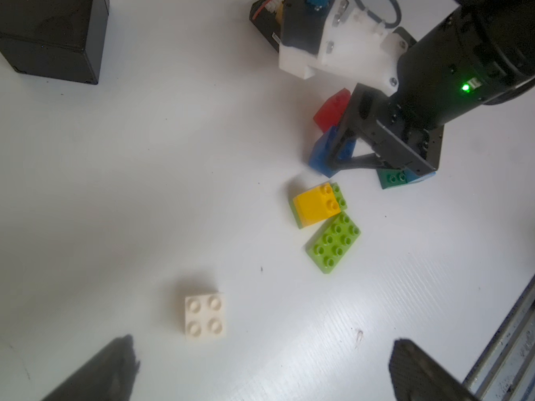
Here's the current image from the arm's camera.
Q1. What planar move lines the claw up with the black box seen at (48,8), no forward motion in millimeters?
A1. left 179mm, then up 122mm

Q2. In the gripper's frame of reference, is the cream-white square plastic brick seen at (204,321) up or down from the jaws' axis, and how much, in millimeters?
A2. down 81mm

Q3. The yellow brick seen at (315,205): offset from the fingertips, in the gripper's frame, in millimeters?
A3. right 53mm, then down 37mm, then forward 174mm

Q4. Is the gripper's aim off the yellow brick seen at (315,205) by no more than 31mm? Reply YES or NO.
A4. NO

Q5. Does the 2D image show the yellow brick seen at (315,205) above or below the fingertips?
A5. above

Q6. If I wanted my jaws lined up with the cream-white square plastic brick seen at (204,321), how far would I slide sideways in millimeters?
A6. left 44mm

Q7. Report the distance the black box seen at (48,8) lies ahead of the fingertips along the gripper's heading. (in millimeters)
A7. 203mm

